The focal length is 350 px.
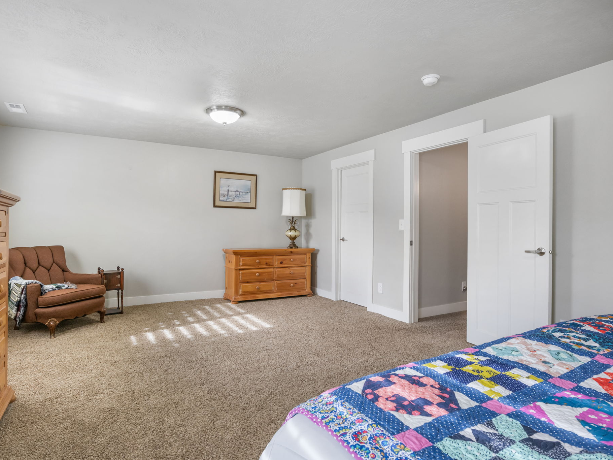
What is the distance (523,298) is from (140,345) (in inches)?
128

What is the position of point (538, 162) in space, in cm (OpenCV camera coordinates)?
(173, -51, 266)

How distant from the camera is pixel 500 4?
1.83 meters

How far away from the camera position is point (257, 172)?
18.0 ft

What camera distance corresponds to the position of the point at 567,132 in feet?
8.67

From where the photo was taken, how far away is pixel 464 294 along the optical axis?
465 centimetres

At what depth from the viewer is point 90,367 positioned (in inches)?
100

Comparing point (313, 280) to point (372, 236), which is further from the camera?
point (313, 280)

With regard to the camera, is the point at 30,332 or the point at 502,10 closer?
the point at 502,10

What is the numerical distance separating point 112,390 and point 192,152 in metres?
3.54

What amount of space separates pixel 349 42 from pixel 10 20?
1.95m

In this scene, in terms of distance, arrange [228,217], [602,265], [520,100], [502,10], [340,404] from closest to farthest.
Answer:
[340,404] → [502,10] → [602,265] → [520,100] → [228,217]

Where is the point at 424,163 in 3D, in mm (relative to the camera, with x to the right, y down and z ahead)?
(1404, -789, 4177)

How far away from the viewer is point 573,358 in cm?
126

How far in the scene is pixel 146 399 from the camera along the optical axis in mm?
2101

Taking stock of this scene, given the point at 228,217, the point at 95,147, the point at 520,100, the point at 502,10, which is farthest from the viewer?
the point at 228,217

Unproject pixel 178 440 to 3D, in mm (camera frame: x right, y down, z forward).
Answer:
(-647, 1056, 1712)

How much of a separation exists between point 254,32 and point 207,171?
327cm

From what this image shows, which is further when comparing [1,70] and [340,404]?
[1,70]

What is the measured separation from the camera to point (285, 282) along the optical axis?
16.9 feet

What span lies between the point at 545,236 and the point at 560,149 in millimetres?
667

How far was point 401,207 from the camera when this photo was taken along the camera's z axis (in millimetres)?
4000

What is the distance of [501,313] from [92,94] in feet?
13.0
